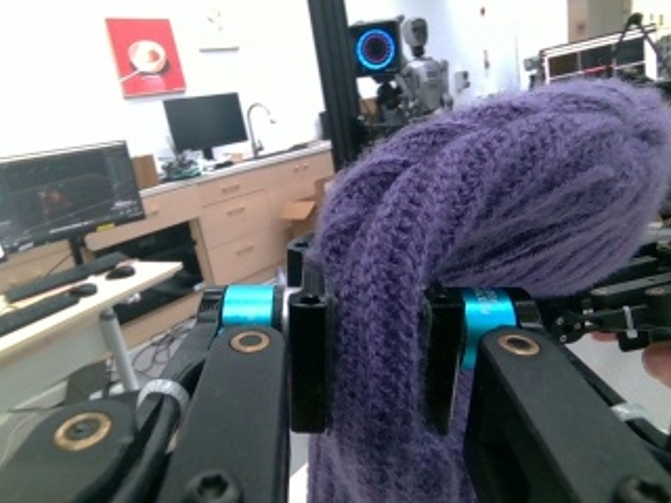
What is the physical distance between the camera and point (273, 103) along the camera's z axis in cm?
364.9

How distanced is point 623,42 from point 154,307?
286.0 cm

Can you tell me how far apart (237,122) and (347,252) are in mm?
3475

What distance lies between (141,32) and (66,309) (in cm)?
232.0

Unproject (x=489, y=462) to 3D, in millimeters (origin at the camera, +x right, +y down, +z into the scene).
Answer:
(24, 33, 72)

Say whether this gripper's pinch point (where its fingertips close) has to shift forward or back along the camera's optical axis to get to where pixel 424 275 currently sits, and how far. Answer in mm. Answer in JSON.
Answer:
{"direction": "back", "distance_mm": 27}

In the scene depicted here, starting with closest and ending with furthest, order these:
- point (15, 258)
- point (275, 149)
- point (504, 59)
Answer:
point (15, 258) → point (275, 149) → point (504, 59)

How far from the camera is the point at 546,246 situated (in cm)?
9.6

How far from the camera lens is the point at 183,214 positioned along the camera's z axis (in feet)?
8.63

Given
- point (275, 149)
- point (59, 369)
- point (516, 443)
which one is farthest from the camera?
point (275, 149)

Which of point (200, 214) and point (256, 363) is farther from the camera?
point (200, 214)

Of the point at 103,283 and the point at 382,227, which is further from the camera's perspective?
the point at 103,283

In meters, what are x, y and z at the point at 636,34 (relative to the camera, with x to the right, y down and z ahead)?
(1.489, -1.078, 2.316)

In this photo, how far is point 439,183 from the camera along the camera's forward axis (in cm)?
8.8

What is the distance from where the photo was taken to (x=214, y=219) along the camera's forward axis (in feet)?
9.29

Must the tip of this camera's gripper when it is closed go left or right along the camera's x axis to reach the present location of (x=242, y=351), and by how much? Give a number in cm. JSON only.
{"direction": "left", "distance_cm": 1.9}

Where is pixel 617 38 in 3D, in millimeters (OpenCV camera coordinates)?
(1443, -1093, 2389)

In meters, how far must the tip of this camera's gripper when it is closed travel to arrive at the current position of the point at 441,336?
0.03

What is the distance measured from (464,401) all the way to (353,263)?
0.03 m

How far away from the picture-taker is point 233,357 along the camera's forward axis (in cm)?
6.9

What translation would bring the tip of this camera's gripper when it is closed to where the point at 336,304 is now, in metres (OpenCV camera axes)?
(-0.004, 0.004, -0.024)

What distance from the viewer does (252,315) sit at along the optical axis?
0.09 m

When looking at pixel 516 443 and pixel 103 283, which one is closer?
pixel 516 443

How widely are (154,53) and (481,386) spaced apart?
11.299 ft

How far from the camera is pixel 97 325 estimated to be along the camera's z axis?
179.6cm

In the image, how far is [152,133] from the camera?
299.2 centimetres

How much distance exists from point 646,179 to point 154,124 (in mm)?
3296
